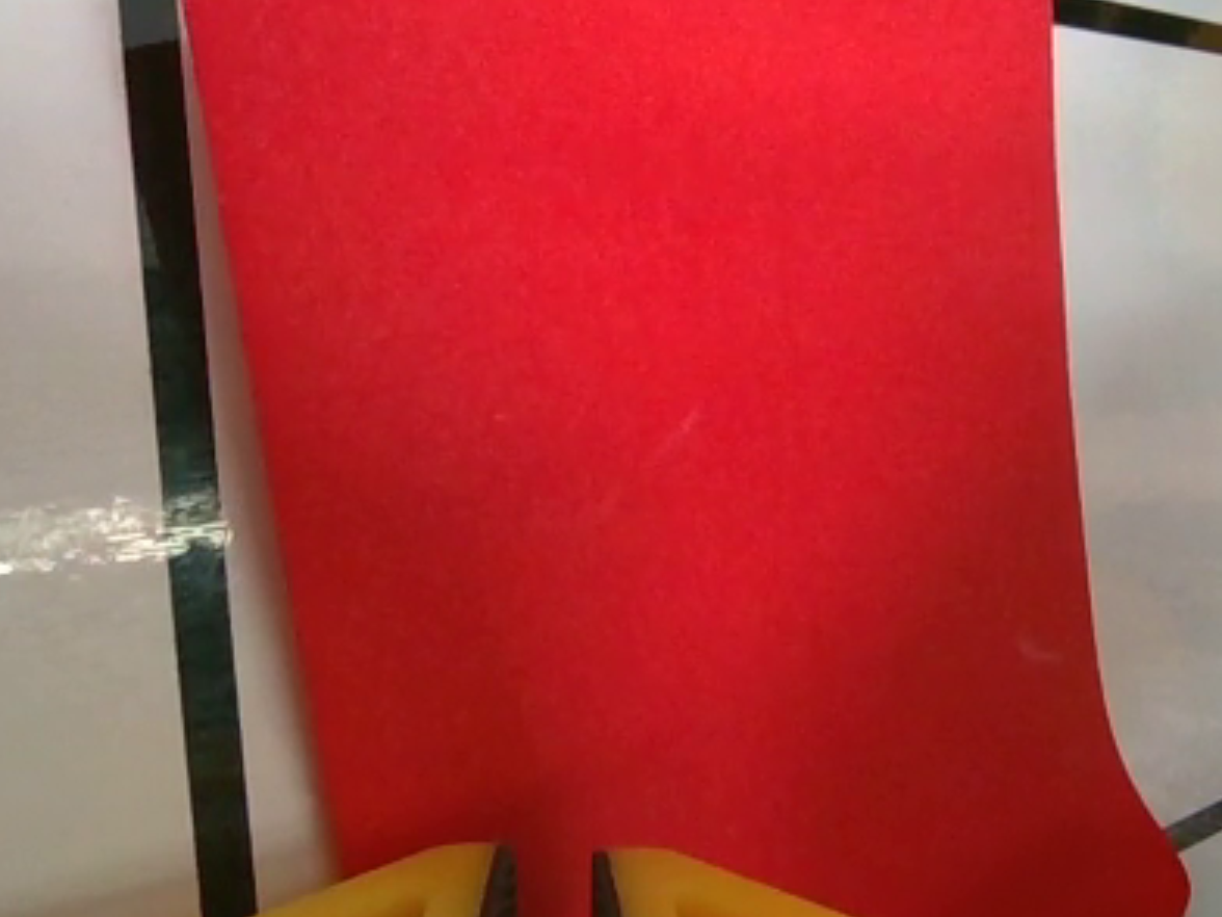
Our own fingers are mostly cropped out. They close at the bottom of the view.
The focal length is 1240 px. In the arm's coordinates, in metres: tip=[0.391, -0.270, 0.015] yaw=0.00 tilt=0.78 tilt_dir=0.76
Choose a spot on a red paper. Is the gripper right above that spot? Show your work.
Red paper: pixel (649, 266)
Going straight down, the gripper lands at: (517, 885)
Offset right in the picture ≈ 0.011 m
Offset up in the picture ≈ 0.050 m
Picture right, in the arm's axes = (cos(yaw), sin(yaw)) = (cos(0.00), sin(0.00)) = (1.000, 0.000)
Picture up, in the arm's axes = (-sin(yaw), cos(yaw)) = (0.000, 1.000)
Move = offset right * picture right + offset up * picture up = 0.011 * (1.000, 0.000) + 0.050 * (0.000, 1.000) = (0.011, 0.050) m
New position = tip + move = (0.391, -0.270) + (0.011, 0.050) = (0.402, -0.220) m
Length of the move = sqrt(0.011^2 + 0.050^2) = 0.051 m
Lined up (within 0.02 m)? 0.051 >= 0.02, so no
